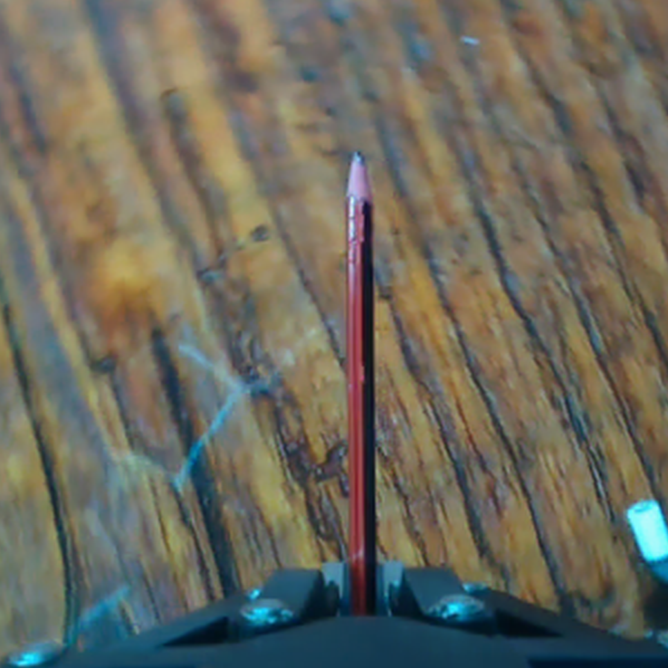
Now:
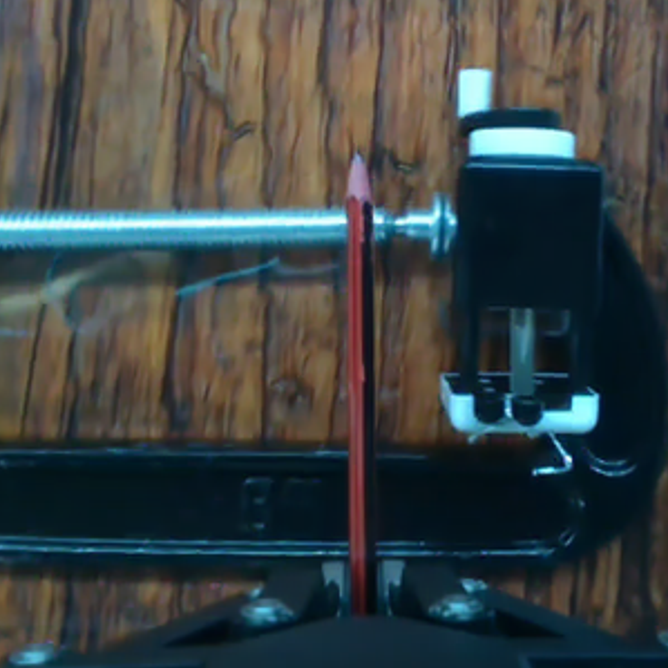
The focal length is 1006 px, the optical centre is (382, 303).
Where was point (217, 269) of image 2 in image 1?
out of view
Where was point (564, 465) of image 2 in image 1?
out of view
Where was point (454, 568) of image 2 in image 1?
out of view
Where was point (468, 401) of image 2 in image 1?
out of view
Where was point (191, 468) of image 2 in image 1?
out of view
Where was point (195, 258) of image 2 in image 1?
out of view
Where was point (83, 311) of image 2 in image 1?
out of view
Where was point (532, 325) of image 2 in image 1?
out of view
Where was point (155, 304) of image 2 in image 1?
out of view
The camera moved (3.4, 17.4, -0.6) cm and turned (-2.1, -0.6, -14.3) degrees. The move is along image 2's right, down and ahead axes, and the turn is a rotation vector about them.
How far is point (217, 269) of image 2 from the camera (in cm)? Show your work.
Same point in image 1: out of view, so can't triangulate
Depth: about 37.9 cm
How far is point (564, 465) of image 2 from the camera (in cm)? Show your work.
Same point in image 1: out of view, so can't triangulate
Depth: about 37.4 cm
